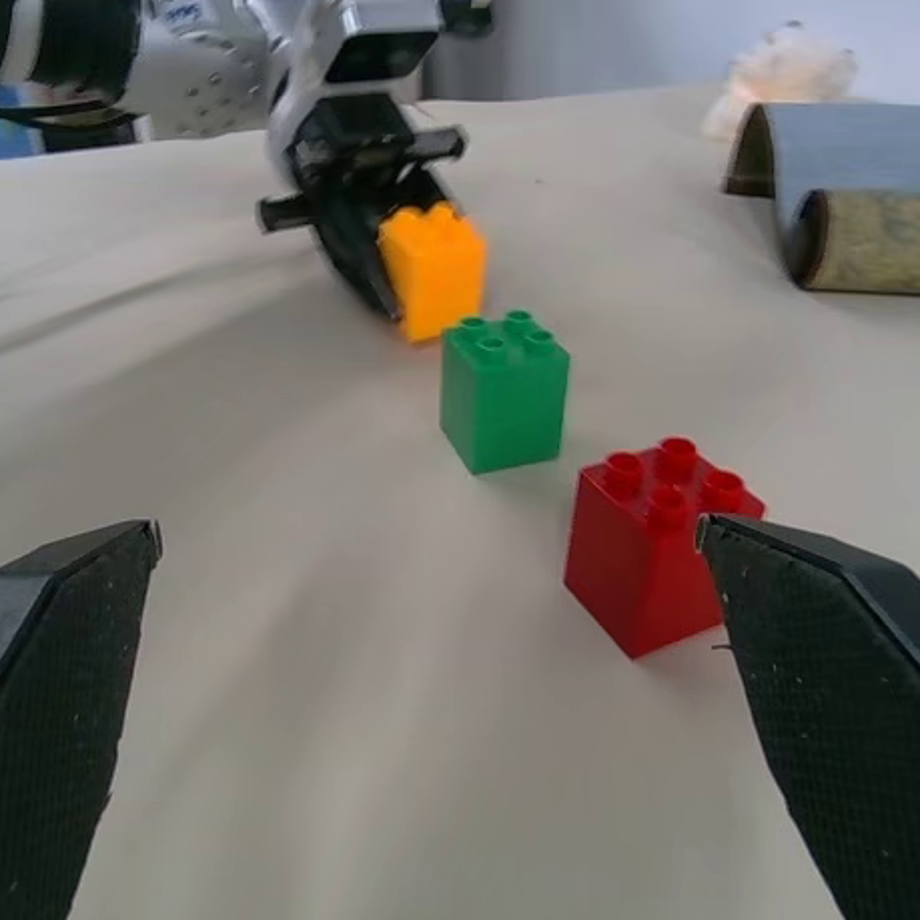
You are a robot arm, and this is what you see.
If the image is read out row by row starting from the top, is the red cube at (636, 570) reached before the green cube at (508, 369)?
No.
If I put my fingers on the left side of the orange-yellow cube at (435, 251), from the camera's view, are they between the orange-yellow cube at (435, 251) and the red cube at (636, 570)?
No.
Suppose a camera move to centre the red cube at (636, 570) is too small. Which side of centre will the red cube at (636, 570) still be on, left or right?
Right.
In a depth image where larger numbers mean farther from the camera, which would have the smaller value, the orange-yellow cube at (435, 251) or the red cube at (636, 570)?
The red cube.
